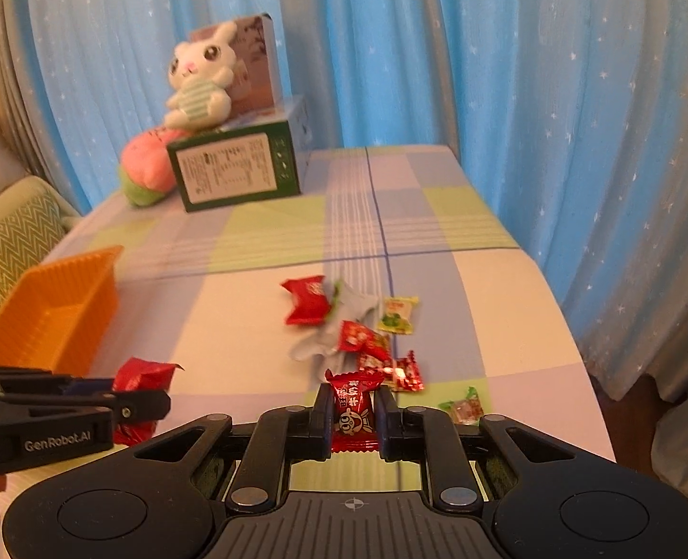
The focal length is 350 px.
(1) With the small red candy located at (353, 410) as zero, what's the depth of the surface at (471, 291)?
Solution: Roughly 22.4 centimetres
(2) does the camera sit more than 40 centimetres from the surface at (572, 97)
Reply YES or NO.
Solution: YES
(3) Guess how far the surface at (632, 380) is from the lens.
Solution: Roughly 85.3 centimetres
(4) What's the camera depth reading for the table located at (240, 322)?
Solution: Roughly 35.2 centimetres
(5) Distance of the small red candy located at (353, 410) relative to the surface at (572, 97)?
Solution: Roughly 75.5 centimetres
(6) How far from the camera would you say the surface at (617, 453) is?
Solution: Roughly 80.7 centimetres
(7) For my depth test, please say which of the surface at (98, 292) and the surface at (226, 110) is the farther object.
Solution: The surface at (226, 110)
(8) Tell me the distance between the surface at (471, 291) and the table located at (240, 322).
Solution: Roughly 23.8 centimetres
